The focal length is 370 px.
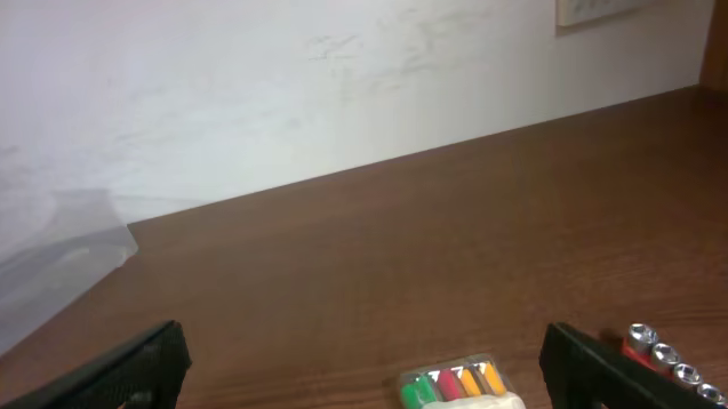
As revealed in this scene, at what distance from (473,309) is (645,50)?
55.0 cm

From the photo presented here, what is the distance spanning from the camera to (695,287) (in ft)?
0.935

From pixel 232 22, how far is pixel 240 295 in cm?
37.6

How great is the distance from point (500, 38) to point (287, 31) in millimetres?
315

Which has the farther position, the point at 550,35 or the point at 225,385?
the point at 550,35

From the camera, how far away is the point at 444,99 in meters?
0.595

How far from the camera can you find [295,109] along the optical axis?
582mm

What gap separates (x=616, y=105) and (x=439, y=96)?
30.5 centimetres

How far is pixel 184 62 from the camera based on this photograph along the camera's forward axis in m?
0.536

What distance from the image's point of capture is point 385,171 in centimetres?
59.7

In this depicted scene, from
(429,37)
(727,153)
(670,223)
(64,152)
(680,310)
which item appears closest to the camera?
(680,310)

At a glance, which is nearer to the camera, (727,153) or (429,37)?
(727,153)

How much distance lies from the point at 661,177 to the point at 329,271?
1.270ft

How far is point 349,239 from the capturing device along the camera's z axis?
0.452m

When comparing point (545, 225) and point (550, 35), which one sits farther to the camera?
point (550, 35)

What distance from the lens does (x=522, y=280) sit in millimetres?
331

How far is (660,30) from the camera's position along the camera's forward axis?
0.569m

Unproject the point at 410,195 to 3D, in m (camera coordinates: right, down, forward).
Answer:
(0.064, -0.012, 0.511)

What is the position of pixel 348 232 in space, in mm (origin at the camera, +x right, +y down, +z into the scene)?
(-20, 35, 466)

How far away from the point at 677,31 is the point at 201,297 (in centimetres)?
78.0

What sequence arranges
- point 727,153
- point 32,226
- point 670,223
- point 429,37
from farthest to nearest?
point 32,226 → point 429,37 → point 727,153 → point 670,223

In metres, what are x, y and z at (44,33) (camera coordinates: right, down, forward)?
(-0.443, -0.237, 0.503)

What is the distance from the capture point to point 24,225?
64.0 centimetres
